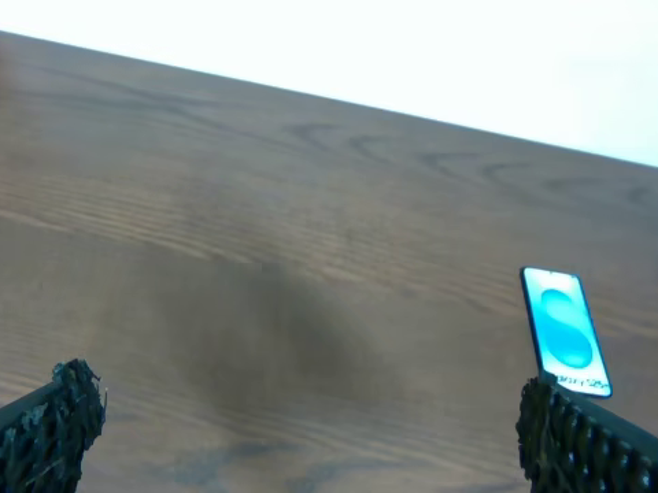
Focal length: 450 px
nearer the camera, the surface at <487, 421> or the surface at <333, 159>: surface at <487, 421>
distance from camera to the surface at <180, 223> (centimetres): 52
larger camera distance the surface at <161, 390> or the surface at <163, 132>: surface at <163, 132>
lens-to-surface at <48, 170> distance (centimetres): 53
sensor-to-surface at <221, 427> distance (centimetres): 40
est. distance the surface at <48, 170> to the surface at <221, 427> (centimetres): 39
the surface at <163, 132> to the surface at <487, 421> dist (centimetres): 54
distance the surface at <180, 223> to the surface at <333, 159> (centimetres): 24
